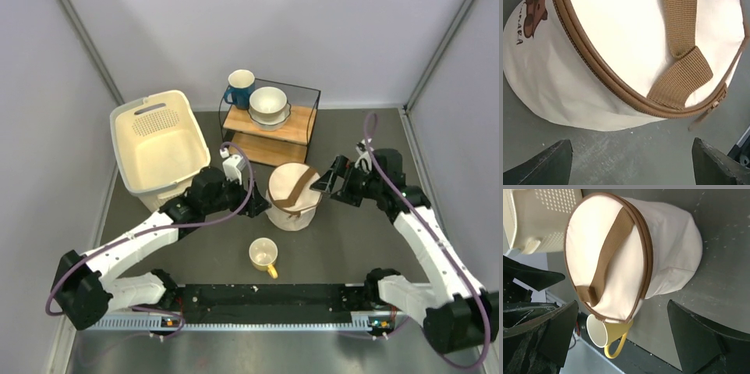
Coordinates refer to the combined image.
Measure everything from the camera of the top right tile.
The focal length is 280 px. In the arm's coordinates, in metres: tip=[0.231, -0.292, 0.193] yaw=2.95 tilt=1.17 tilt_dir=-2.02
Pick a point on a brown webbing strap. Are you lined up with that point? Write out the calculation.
Brown webbing strap: at (679, 16)
Going straight down, the gripper lands at: (547, 160)
Error right in the image ≈ 0.043 m
Error up in the image ≈ 0.093 m
Image right, in the arm's axes = (cos(yaw), sin(yaw)) = (cos(2.95), sin(2.95)) = (-0.982, 0.190)
Image up, in the arm's axes = (-sin(yaw), cos(yaw)) = (-0.190, -0.982)
Move = error right · image right + error up · image up = 0.043 · (-0.982, 0.190) + 0.093 · (-0.190, -0.982) = (-0.060, -0.083) m
Target = tip + move = (0.231, -0.292) + (-0.060, -0.083) = (0.171, -0.375) m
Distance to move = √((-0.060)² + (-0.083)²) = 0.102 m
Lined up (within 0.02 m)? 0.102 ≥ 0.02, so no
